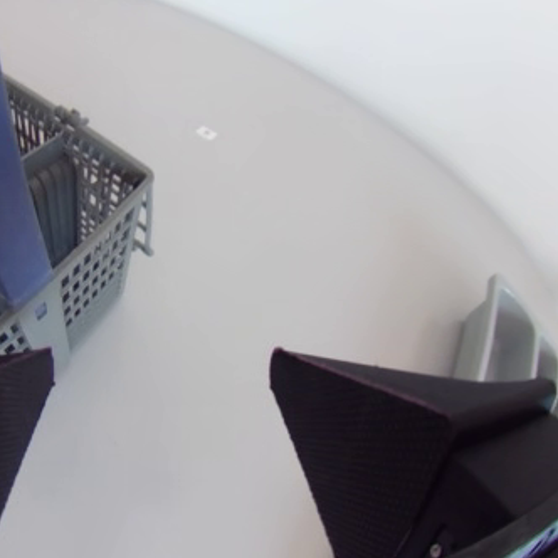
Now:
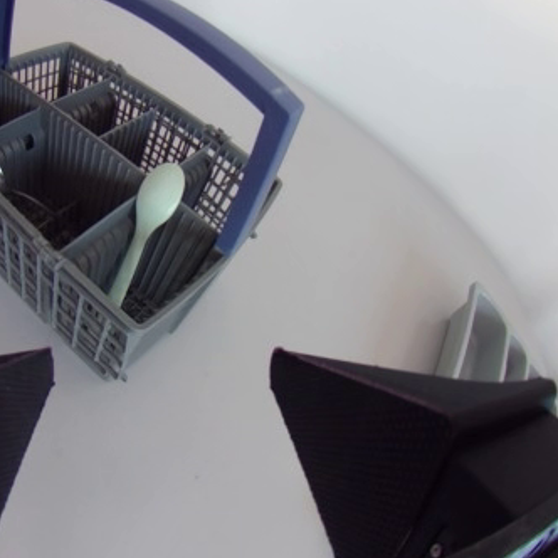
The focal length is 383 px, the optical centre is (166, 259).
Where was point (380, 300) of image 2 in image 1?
[373, 312]
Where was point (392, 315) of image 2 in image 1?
[389, 331]
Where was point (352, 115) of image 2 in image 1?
[333, 80]
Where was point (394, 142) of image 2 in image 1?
[386, 107]
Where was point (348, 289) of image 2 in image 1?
[328, 305]
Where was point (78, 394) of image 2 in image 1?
out of view
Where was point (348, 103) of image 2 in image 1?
[327, 66]
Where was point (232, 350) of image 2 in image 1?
[154, 408]
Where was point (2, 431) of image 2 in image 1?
on the gripper
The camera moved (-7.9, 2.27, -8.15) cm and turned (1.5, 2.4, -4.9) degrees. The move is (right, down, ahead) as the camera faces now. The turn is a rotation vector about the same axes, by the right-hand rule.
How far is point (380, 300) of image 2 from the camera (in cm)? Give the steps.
In image 1: (373, 312)
Lens distortion: too large to triangulate
Depth by eye ~ 37.8 cm
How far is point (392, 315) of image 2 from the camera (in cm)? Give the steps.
In image 1: (389, 331)
Lens distortion: too large to triangulate
Depth by eye ~ 37.0 cm
